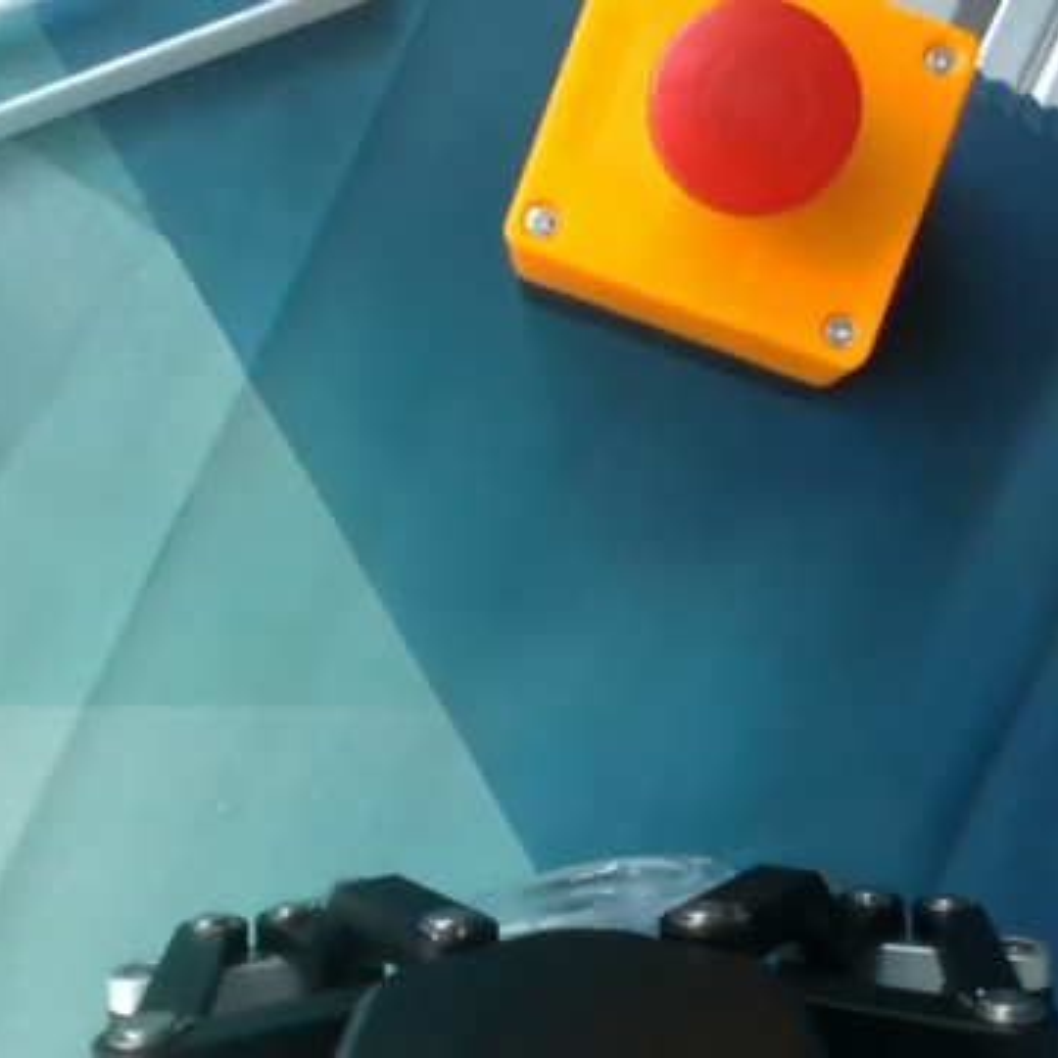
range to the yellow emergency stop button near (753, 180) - 10 inches
